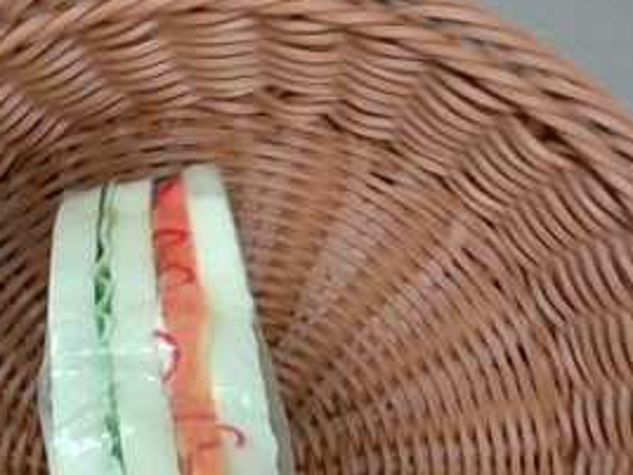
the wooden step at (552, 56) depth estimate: Not in frame
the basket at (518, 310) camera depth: 11.1 inches
